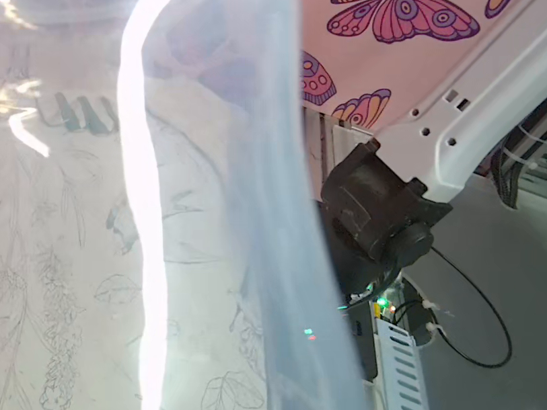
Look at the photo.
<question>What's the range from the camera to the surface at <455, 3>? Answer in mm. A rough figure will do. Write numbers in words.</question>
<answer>Six hundred sixty-one millimetres</answer>
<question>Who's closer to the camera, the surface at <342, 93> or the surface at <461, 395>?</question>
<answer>The surface at <461, 395></answer>
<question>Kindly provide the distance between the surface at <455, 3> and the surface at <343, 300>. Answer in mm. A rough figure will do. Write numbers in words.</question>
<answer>Three hundred ninety millimetres</answer>
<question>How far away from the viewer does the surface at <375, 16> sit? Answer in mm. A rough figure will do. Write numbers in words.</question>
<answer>Six hundred sixty-seven millimetres</answer>
